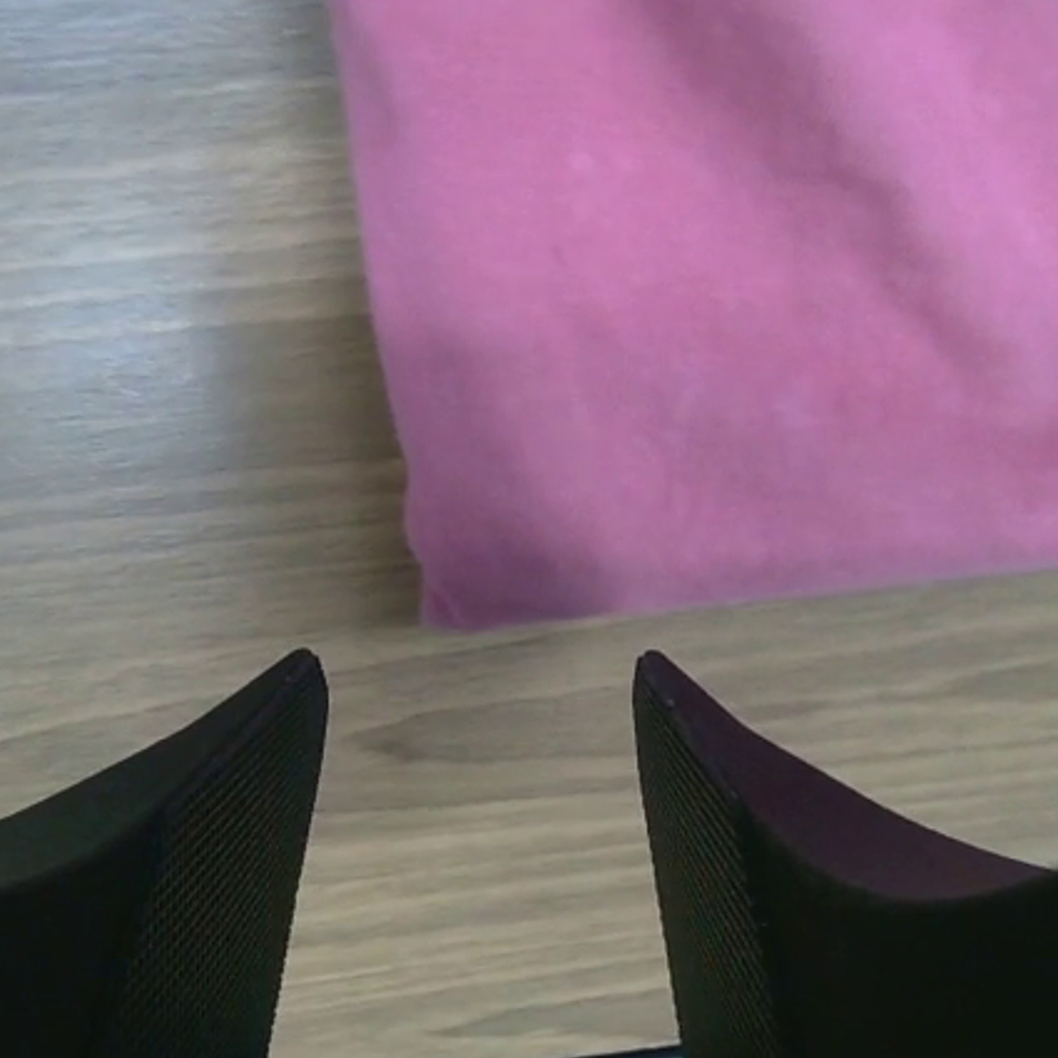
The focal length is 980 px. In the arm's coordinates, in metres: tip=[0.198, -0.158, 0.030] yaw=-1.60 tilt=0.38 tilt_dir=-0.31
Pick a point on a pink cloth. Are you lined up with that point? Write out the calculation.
Pink cloth: pixel (802, 267)
Where the gripper would land: (464, 609)
Error right in the image ~ 0.047 m
Error up in the image ~ 0.058 m
Image right, in the arm's axes = (cos(yaw), sin(yaw)) = (cos(-1.60), sin(-1.60)) = (-0.029, -1.000)
Image up, in the arm's axes = (-sin(yaw), cos(yaw)) = (1.000, -0.029)
Move = error right * image right + error up * image up = 0.047 * (-0.029, -1.000) + 0.058 * (1.000, -0.029) = (0.057, -0.049) m
Target = tip + move = (0.198, -0.158) + (0.057, -0.049) = (0.255, -0.207) m
Distance to move = sqrt(0.057**2 + (-0.049)**2) = 0.075 m
Lined up (within 0.02 m)? 0.075 >= 0.02, so no
